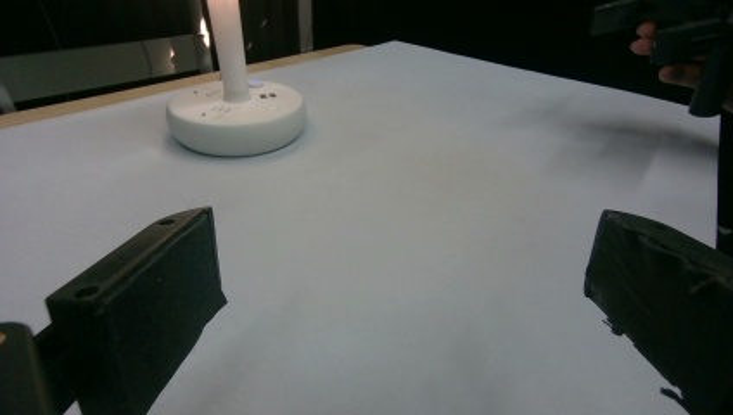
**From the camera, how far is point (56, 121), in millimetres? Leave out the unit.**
342

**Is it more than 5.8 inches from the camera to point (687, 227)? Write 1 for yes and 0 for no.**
1

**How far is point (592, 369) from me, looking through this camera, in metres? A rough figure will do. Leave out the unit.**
0.17

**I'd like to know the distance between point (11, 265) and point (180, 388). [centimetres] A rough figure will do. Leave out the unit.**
13

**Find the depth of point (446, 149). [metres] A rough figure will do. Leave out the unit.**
0.34

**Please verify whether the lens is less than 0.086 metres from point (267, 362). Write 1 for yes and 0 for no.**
0

